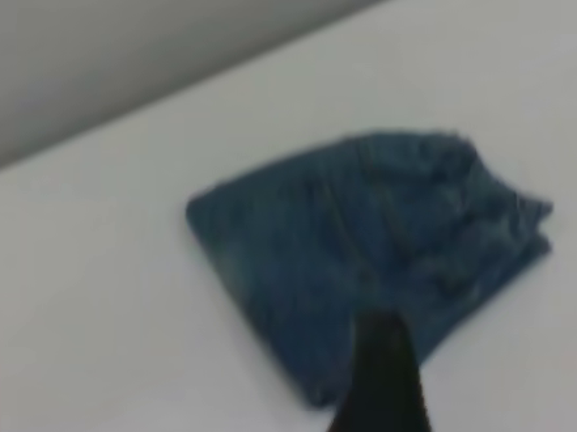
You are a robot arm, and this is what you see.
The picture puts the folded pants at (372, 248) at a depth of 0.721 metres.
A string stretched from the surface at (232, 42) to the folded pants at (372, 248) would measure 0.325 metres.
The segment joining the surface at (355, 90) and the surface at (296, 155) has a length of 0.133 metres.
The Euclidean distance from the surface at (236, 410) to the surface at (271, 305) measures 0.093 metres.
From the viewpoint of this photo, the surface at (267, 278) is 0.707 metres away.
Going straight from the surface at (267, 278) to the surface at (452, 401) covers 0.184 metres.
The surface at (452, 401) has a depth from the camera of 0.658 metres.
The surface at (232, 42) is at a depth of 0.908 metres.
